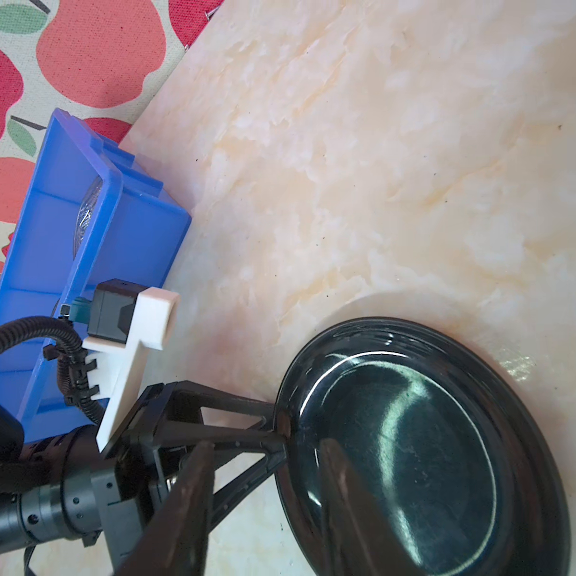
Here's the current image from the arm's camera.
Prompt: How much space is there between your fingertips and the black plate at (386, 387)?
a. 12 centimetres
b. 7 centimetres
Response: a

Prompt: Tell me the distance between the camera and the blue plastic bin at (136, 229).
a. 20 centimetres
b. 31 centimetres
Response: b

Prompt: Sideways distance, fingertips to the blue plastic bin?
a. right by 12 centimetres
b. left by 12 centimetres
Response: b

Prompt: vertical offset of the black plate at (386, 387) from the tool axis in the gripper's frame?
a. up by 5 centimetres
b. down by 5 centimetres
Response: b

